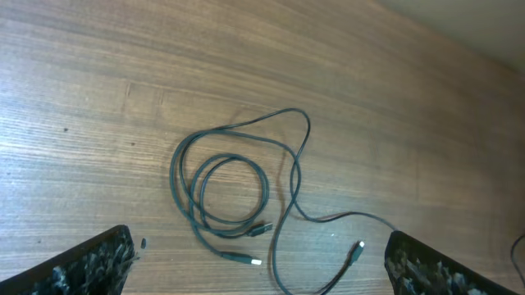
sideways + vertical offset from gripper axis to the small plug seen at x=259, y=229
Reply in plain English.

You'd move 4 mm left and 161 mm down.

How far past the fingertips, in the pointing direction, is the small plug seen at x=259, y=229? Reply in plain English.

The small plug seen at x=259, y=229 is 179 mm ahead.

